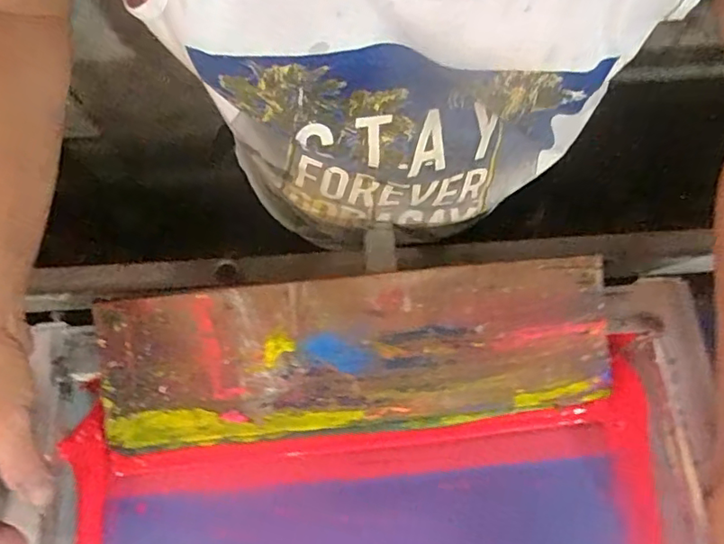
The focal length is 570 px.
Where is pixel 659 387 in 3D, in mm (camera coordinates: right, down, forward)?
(232, 90, 444)

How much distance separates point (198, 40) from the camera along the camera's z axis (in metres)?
0.31

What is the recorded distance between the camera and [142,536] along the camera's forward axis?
0.41 m

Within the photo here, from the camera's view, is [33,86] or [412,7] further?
[33,86]

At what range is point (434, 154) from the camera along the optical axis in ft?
1.31

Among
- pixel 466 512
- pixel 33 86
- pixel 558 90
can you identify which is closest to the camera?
pixel 558 90

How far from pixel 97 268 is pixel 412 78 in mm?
326

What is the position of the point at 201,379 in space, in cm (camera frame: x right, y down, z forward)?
(-11.9, 8.0, 42.2)

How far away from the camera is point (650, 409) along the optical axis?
44.6 centimetres

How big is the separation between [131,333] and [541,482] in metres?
0.33

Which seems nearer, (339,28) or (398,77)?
(339,28)

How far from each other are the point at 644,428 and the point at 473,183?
232mm

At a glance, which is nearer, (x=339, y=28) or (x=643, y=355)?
(x=339, y=28)

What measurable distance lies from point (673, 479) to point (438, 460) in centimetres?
17.7

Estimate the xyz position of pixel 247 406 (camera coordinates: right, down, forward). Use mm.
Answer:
(-86, 100, 424)

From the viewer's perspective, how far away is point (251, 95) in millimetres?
340

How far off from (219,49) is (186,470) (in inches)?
11.67

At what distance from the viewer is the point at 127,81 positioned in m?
0.98

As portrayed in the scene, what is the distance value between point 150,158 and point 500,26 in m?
0.89

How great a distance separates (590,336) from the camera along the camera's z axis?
430 mm

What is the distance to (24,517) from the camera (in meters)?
0.40

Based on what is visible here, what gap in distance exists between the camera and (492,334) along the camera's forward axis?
426mm

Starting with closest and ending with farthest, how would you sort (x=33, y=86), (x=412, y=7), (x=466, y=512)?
(x=412, y=7) → (x=33, y=86) → (x=466, y=512)
